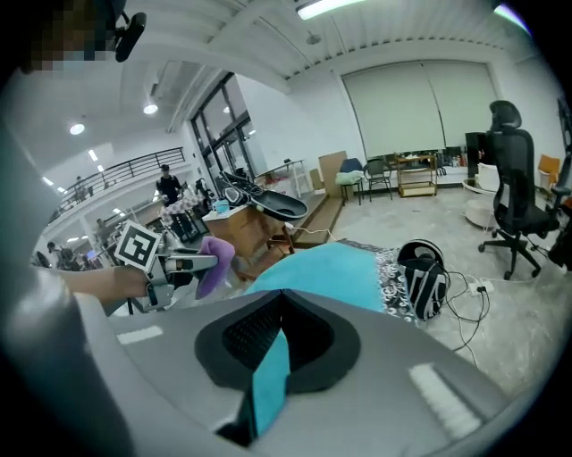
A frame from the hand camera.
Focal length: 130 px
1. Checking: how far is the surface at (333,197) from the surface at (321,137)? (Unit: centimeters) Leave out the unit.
132.4
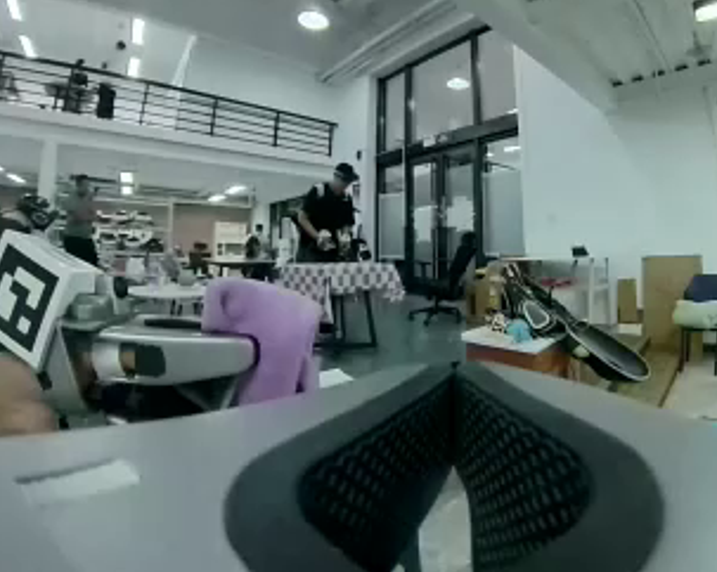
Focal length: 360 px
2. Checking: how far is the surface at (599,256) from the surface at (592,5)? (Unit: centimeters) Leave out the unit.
247.4
